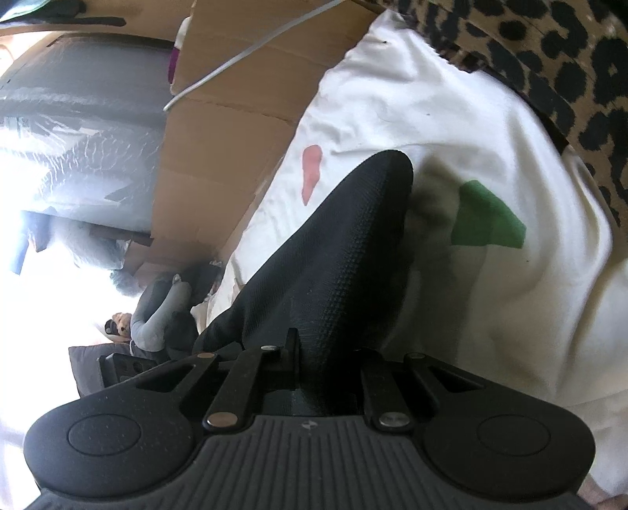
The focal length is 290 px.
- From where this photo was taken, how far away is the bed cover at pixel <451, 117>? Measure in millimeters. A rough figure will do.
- Estimated at 161 mm.
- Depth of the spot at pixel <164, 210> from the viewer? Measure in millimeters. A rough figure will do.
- I'd say 628 mm.
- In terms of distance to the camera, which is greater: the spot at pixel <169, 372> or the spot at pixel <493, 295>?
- The spot at pixel <493, 295>, I'd say.
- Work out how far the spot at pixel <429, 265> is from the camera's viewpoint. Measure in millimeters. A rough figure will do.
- The depth is 169 mm.
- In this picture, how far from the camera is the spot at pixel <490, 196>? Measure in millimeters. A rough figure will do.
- About 130 mm from the camera.
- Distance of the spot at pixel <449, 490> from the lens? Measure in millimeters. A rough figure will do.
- I'd estimate 35 mm.
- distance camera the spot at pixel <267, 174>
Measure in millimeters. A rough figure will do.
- The spot at pixel <267, 174> sits about 538 mm away.
